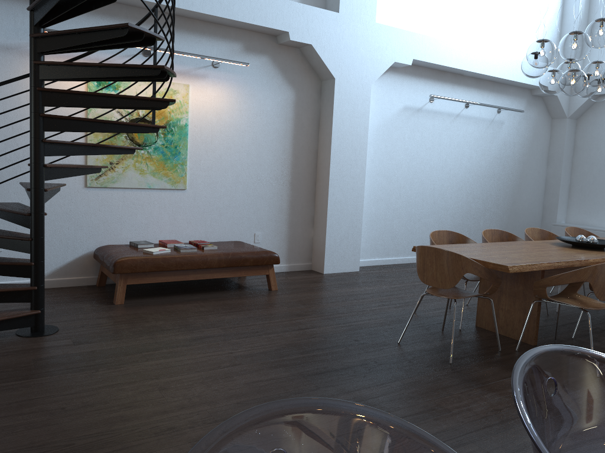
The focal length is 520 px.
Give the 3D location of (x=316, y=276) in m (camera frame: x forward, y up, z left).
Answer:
(6.74, -0.65, -0.19)

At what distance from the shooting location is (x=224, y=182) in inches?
251

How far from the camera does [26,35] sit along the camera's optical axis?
16.6ft

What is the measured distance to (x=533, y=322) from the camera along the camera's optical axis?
4.38m

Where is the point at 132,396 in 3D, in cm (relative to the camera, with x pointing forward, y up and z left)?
(304, -99, 99)

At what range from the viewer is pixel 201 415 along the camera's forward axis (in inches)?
113

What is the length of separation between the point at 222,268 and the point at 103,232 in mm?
1372

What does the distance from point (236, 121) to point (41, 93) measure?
274 centimetres

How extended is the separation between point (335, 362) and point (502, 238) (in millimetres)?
2917

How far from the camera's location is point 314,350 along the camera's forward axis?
3994 mm

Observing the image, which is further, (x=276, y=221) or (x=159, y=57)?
(x=276, y=221)

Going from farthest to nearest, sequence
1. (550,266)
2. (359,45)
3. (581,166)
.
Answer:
1. (581,166)
2. (359,45)
3. (550,266)

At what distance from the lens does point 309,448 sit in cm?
79

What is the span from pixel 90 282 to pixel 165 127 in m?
2.19

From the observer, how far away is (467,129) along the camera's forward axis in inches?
337

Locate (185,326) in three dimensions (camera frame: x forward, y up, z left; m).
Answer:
(4.40, -0.84, 0.99)

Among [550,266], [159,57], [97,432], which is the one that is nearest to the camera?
[97,432]

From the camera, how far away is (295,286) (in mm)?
6135

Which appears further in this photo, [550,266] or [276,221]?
[276,221]

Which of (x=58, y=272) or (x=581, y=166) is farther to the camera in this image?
(x=581, y=166)

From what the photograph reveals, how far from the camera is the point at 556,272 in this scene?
194 inches

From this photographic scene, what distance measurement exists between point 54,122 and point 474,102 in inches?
248

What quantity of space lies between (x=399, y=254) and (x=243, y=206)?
2797 millimetres
